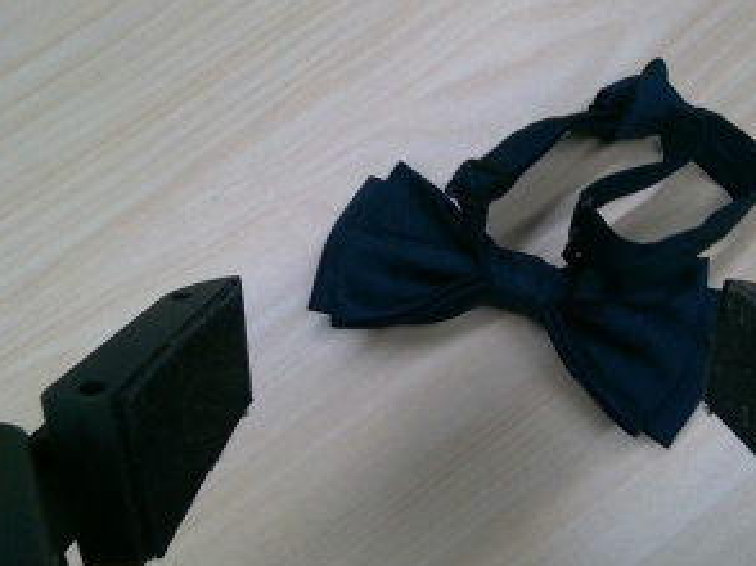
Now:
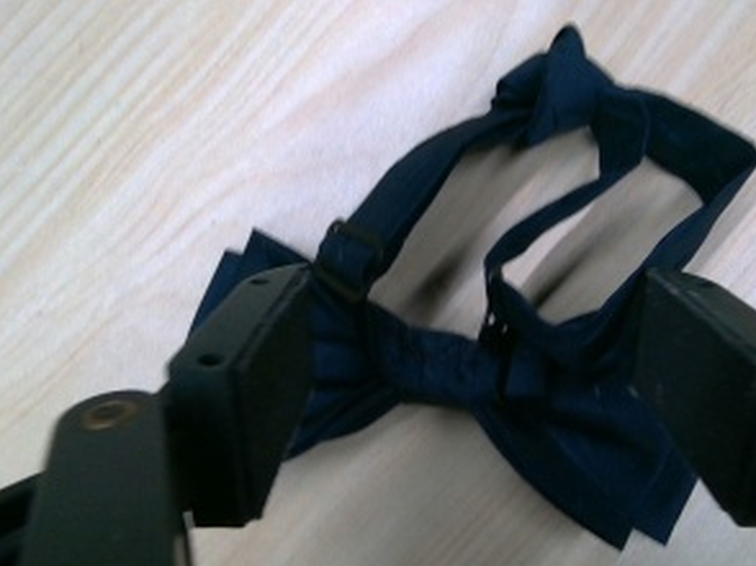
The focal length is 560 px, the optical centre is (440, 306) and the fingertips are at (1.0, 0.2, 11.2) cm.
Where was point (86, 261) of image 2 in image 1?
[259, 166]
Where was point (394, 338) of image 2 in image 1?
[495, 250]
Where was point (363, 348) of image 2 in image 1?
[472, 250]
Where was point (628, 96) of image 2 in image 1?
[694, 112]
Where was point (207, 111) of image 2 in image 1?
[373, 77]
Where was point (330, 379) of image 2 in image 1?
[438, 271]
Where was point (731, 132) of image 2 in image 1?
out of view
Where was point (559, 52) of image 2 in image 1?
[649, 76]
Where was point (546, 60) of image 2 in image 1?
[638, 80]
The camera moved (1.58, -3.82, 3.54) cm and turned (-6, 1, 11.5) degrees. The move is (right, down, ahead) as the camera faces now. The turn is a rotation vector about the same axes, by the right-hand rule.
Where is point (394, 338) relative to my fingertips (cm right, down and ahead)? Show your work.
In image 1: (495, 250)
Lens distortion: small
Without the rotation = (495, 250) rotated by (6, -1, -11.5) degrees = (468, 181)
Shift in y = 181 − 338 = -157 px
Pixels from centre = 181 − 306 = -125 px
Depth = (focal length × move down − pixels from centre × move ahead) ÷ shift = (560 × (-3.82) − (-125) × 3.54) ÷ (-157) = (-2139.2 − (-442.5)) ÷ (-157) = -1696.7 ÷ (-157) = 10.8 cm
Right of the camera = (x − centre x) × depth ÷ focal length = (394 − 440) × 10.8 ÷ 560 = -0.9 cm
Down from the camera = (y − centre y) × depth ÷ focal length = (338 − 306) × 10.8 ÷ 560 = 0.6 cm
Offset = (right, down, depth) − fingertips = (-0.9, 0.6, 10.8) − (1.0, 0.2, 11.2) = (-1.9, 0.4, -0.4) cm
Would the fingertips close on that exact spot? yes
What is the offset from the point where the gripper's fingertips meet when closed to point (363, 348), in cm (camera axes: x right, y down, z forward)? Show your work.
In image 1: (472, 250)
Lens distortion: small
Without the rotation = (472, 250) rotated by (6, -1, -11.5) degrees = (445, 186)
Shift in y = 186 − 348 = -162 px
Pixels from centre = 186 − 306 = -120 px
Depth = (focal length × move down − pixels from centre × move ahead) ÷ shift = (560 × (-3.82) − (-120) × 3.54) ÷ (-162) = (-2139.2 − (-424.8)) ÷ (-162) = -1714.4 ÷ (-162) = 10.6 cm
Right of the camera = (x − centre x) × depth ÷ focal length = (363 − 440) × 10.6 ÷ 560 = -1.5 cm
Down from the camera = (y − centre y) × depth ÷ focal length = (348 − 306) × 10.6 ÷ 560 = 0.8 cm
Offset = (right, down, depth) − fingertips = (-1.5, 0.8, 10.6) − (1.0, 0.2, 11.2) = (-2.5, 0.6, -0.6) cm
Would the fingertips close on that exact spot? maybe
